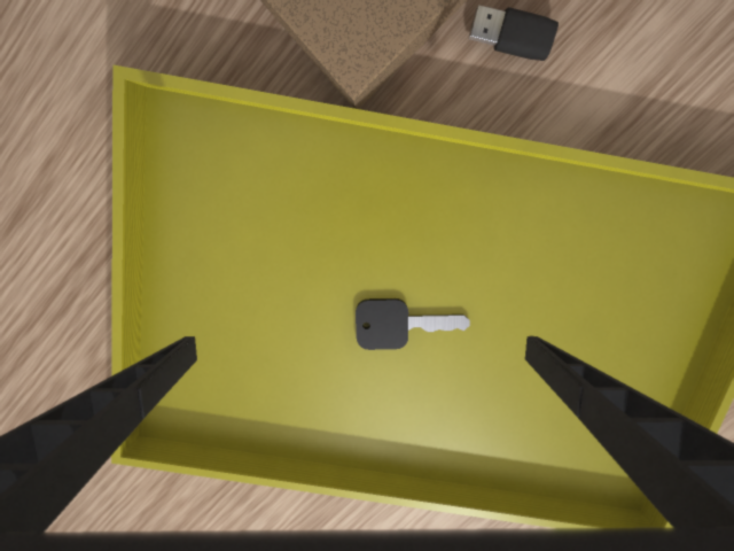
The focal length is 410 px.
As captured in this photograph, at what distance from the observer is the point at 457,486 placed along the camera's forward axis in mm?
235

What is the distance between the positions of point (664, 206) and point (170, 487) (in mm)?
309

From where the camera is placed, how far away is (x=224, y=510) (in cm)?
24.8

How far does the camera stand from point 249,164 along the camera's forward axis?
0.625ft

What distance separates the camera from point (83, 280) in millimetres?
209

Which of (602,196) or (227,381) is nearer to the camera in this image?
(602,196)

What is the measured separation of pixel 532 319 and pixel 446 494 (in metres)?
0.109

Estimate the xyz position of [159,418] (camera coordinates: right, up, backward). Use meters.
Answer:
(-0.116, -0.080, -0.227)

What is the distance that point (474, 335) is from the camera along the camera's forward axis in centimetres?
21.2

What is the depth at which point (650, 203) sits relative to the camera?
0.635ft

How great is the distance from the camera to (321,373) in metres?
0.219

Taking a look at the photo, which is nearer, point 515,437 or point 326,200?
point 326,200

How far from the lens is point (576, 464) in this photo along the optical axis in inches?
9.17

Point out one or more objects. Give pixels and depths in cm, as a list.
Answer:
- tray (431, 235): 19.9 cm
- key (397, 323): 20.7 cm
- USB stick (514, 31): 16.9 cm

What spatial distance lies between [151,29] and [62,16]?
0.039 m

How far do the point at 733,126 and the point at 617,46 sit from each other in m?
0.067

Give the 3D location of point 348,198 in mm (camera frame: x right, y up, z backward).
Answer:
(-9, 37, -194)
